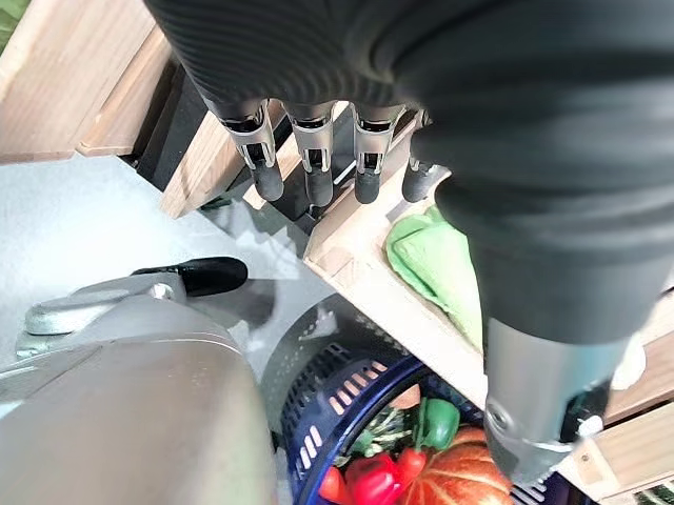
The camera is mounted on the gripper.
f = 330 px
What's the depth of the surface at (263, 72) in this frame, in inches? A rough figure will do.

3 in

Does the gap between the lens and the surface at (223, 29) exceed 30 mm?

yep

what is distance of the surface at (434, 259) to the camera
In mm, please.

316 mm

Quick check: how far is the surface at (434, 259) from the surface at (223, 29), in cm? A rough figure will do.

28 cm

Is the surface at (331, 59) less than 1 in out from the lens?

nope

